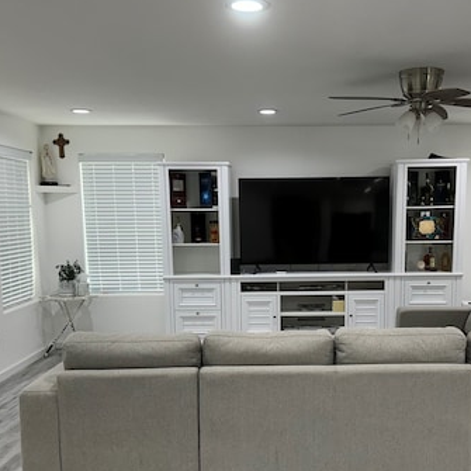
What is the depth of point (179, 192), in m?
5.871
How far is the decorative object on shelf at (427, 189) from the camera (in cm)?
584.0
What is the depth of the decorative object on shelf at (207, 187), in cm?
585.5
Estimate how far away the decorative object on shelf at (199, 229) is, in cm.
602.7
